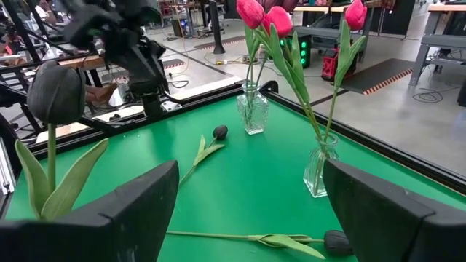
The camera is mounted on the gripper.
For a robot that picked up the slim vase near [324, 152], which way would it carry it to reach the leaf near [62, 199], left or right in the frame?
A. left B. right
A
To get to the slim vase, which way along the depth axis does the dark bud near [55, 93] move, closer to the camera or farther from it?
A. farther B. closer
A
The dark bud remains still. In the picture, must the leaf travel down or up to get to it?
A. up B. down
A
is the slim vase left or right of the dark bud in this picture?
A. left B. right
B
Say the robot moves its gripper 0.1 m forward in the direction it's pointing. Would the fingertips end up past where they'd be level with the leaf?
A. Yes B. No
A
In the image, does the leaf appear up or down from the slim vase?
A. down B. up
A
